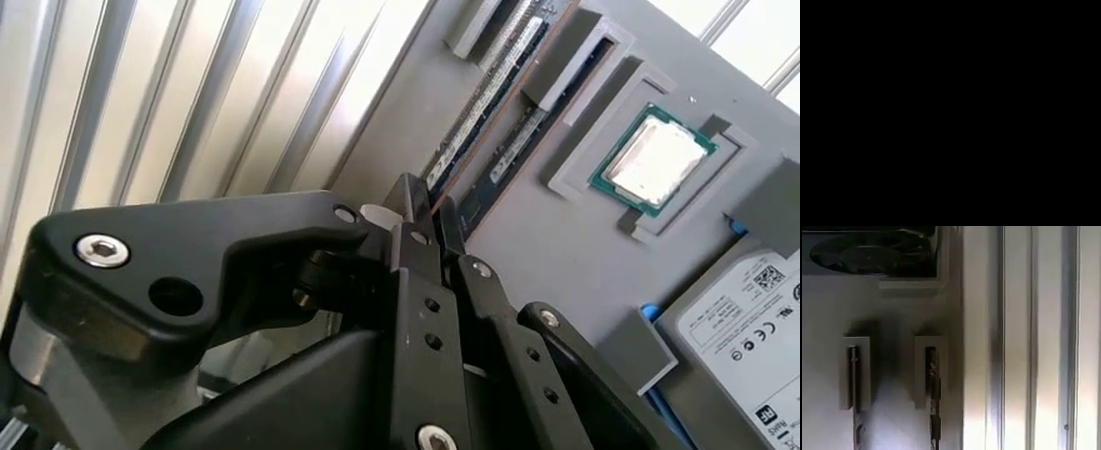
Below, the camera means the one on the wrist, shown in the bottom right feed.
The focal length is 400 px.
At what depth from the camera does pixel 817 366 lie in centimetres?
20.4

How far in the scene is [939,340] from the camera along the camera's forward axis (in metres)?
0.192

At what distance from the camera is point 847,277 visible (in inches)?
8.07

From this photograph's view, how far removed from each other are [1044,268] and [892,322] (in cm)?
8.5

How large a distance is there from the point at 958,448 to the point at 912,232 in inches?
4.83

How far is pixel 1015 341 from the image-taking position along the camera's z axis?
0.220 m

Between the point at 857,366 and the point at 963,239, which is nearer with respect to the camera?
the point at 857,366

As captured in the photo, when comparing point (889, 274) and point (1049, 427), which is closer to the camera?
point (889, 274)

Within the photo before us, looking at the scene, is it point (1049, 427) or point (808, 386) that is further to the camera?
point (1049, 427)

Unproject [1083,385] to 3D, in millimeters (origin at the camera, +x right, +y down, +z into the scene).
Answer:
(71, 26, 225)

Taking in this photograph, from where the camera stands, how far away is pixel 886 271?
0.187 metres

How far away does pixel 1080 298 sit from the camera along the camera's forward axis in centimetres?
22.4

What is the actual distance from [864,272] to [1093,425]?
147mm

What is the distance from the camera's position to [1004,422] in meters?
0.220

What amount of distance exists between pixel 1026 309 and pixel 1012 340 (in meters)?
0.018

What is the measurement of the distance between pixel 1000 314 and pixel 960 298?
23 mm

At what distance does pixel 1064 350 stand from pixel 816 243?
0.141 metres

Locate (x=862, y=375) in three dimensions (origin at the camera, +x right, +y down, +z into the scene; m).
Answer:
(-0.042, 0.017, 0.186)

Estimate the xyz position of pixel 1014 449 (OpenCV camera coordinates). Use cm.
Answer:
(3.4, 6.1, 22.1)

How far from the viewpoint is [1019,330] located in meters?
0.220

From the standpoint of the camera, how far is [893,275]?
0.200 meters
